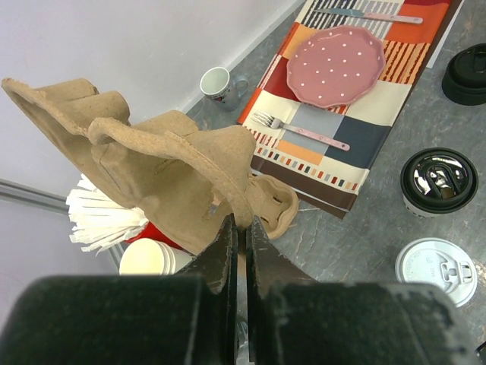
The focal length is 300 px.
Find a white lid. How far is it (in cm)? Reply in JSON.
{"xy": [434, 261], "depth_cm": 37.6}
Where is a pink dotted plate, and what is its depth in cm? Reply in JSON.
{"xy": [336, 66], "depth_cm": 61.7}
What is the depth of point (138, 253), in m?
0.497
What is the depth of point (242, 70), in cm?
72.3
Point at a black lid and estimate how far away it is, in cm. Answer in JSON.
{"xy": [437, 179], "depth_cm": 38.0}
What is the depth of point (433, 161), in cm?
38.9
